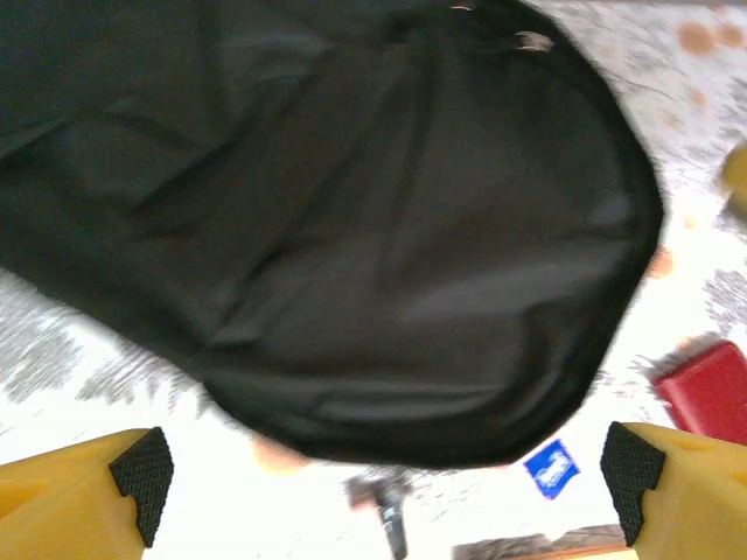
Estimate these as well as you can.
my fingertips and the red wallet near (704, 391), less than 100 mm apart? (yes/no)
No.

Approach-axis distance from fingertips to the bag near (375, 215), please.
About 192 mm.

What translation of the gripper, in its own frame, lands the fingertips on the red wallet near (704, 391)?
239 mm to the right; 147 mm down; 195 mm forward.

